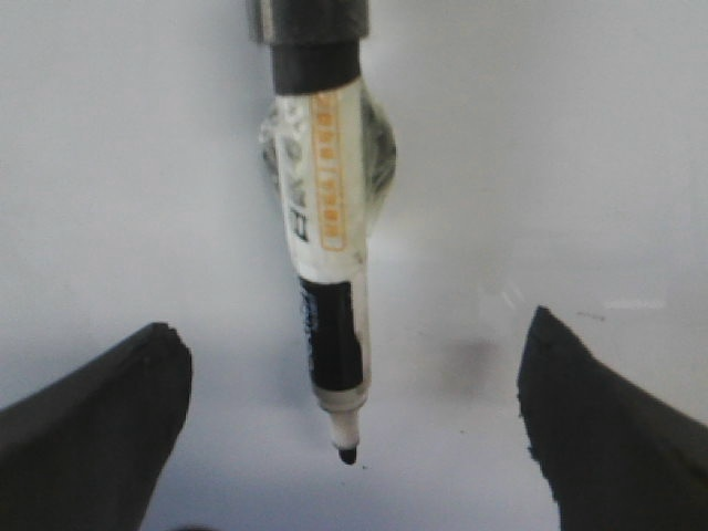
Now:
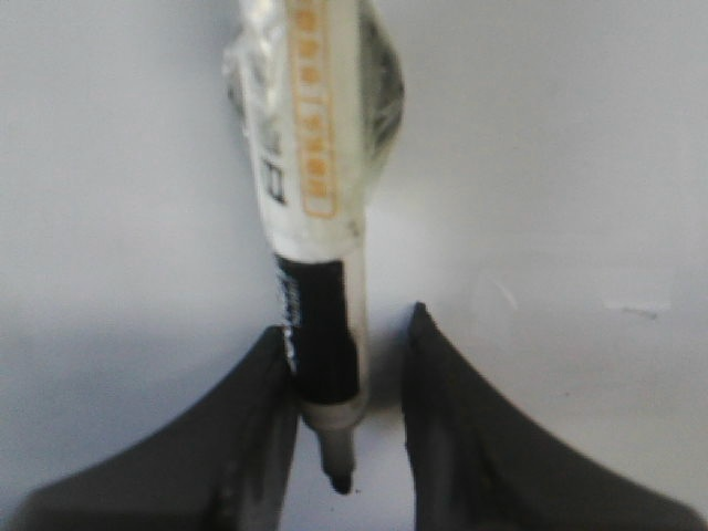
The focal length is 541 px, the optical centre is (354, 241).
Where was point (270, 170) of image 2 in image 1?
[297, 217]
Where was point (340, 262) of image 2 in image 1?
[348, 282]
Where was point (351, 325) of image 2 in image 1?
[356, 330]
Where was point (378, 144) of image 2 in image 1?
[377, 192]
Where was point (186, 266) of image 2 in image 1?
[228, 283]
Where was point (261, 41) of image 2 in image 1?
[292, 131]
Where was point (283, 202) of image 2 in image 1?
[306, 240]
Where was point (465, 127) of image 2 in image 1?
[444, 174]
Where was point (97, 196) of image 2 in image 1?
[160, 231]
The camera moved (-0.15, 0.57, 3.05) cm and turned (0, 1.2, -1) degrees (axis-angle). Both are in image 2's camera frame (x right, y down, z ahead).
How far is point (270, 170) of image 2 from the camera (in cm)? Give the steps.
Match in image 1: (297, 217)
Lens distortion: small
Without the rotation = (297, 217) rotated by (0, -1.2, 1) degrees = (286, 216)
Disparity in y = 216 - 170 = 46 px
Pixels from centre = 216 - 241 = -25 px
Depth = (focal length * move down - pixels from centre * move ahead) / disparity = (541 * 0.57 - (-25) * 3.05) / 46 = (308.37 - (-76.25)) / 46 = 384.62 / 46 = 8.4 cm
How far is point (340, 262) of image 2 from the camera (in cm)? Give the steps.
Match in image 1: (348, 282)
Lens distortion: small
Without the rotation = (348, 282) rotated by (0, -1.2, 1) degrees = (336, 282)
Disparity in y = 282 - 262 = 20 px
Pixels from centre = 282 - 241 = 41 px
Depth = (focal length * move down - pixels from centre * move ahead) / disparity = (541 * 0.57 - 41 * 3.05) / 20 = (308.37 - 125.05) / 20 = 183.32 / 20 = 9.2 cm
